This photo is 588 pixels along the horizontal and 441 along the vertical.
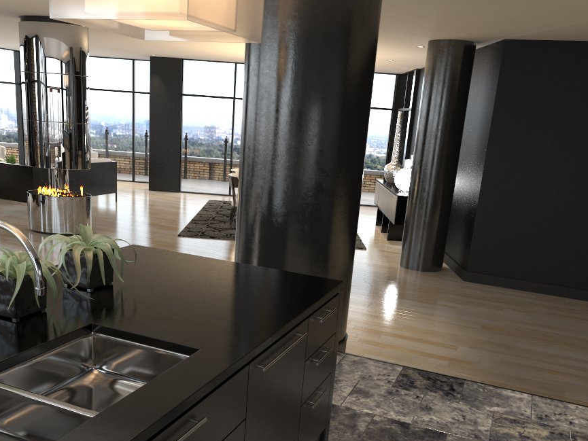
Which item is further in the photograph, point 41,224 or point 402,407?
point 41,224

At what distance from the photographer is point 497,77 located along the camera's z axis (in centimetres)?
694

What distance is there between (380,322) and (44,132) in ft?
16.7

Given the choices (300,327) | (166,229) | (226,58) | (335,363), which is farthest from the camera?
(226,58)

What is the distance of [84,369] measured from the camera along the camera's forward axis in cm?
196

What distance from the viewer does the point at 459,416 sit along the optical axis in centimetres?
331

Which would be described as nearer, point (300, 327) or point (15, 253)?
point (15, 253)

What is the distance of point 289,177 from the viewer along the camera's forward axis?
3862 millimetres

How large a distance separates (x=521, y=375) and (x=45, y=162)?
20.7 feet

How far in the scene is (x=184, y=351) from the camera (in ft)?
6.07

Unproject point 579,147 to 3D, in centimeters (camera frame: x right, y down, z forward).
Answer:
(307, -78, 670)

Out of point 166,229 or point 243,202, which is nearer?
point 243,202

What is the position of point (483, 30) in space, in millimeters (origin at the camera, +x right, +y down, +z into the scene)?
(1919, -1904, 6415)

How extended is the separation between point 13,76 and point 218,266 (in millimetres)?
12852

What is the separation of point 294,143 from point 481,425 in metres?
2.00

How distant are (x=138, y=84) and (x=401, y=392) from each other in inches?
471

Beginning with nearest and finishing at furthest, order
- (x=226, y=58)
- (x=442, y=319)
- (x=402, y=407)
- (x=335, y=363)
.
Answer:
1. (x=335, y=363)
2. (x=402, y=407)
3. (x=442, y=319)
4. (x=226, y=58)

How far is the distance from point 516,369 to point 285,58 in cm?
293

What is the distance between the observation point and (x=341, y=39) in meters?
3.80

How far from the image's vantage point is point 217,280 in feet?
8.54

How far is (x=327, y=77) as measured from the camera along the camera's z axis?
150 inches

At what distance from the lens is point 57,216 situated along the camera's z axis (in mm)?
8012

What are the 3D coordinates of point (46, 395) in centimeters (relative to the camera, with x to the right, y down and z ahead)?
(-77, 54, 180)
